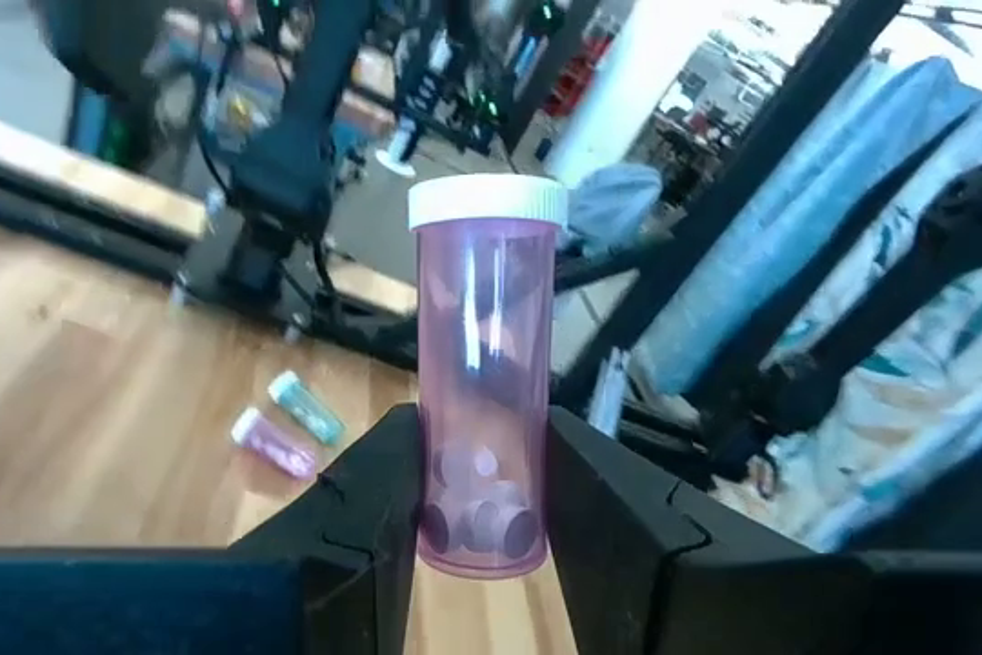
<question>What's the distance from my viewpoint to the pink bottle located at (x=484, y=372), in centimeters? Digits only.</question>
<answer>9.5</answer>
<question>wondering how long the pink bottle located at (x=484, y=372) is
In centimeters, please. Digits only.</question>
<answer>6.4</answer>
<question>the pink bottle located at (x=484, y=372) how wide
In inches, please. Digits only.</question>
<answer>0.8</answer>
